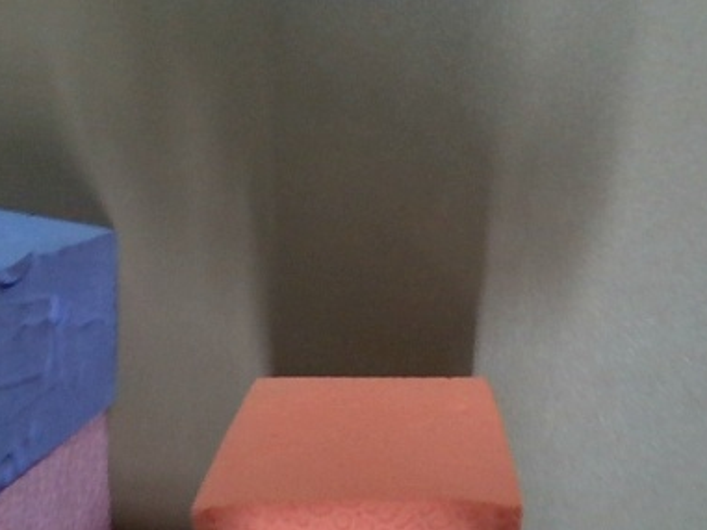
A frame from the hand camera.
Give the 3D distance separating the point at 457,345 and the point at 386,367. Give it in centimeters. ~2.3 centimetres
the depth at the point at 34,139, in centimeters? Around 22.2 centimetres.
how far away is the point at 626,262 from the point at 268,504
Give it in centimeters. 12.0 centimetres
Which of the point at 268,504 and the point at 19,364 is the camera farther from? The point at 19,364 is deeper.
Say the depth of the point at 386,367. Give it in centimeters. Estimated at 21.5 centimetres.
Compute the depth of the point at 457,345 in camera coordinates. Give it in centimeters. About 20.9 centimetres from the camera.
